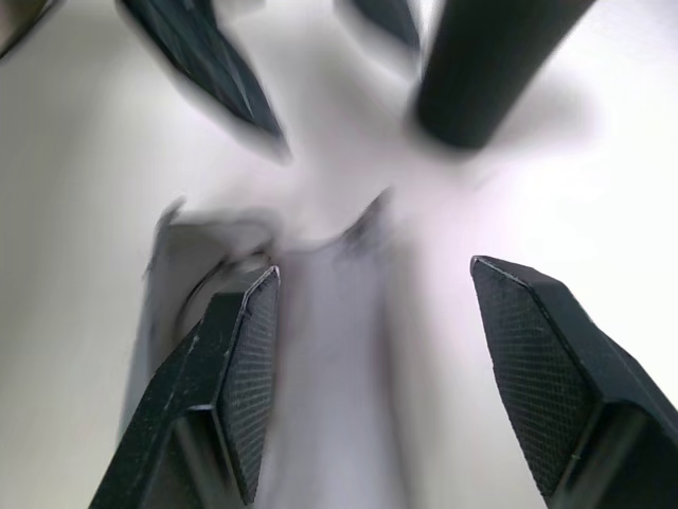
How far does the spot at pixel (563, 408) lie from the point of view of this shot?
6.4 centimeters.
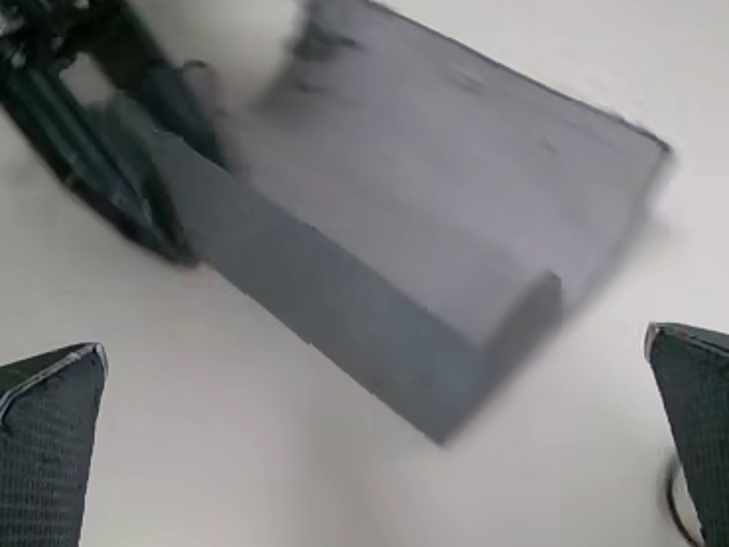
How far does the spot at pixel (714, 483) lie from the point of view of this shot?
8.8 centimeters.
